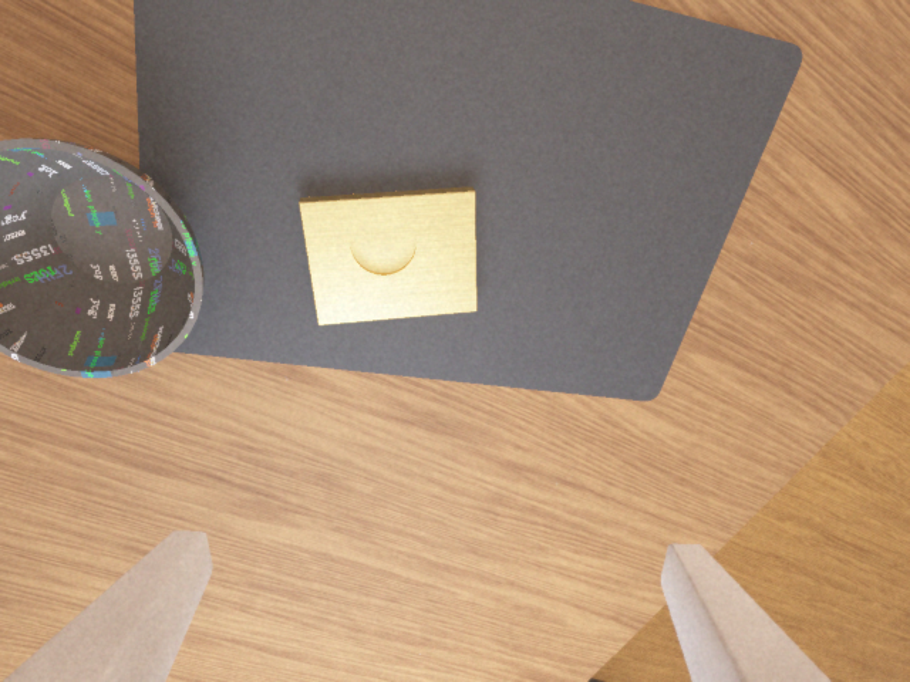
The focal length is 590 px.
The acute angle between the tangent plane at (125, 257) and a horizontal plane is 0°.
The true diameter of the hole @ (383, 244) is 0.035 m.
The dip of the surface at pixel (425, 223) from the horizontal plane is 0°.
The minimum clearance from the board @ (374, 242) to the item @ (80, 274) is 0.052 m.
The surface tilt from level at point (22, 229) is 59°.
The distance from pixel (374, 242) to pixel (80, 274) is 0.150 m.
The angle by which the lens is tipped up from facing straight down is 30°.
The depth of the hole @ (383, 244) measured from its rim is 0.003 m.
